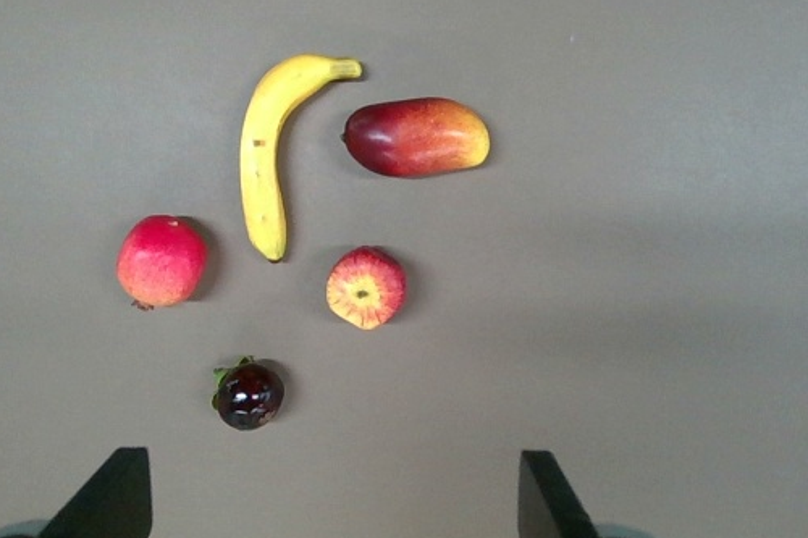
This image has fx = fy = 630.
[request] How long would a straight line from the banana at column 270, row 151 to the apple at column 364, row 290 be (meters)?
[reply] 0.145 meters
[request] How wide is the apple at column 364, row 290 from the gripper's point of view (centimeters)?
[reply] 6.7 centimeters
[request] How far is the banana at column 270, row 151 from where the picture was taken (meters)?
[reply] 0.543 meters
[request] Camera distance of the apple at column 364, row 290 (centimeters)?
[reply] 52.2 centimeters
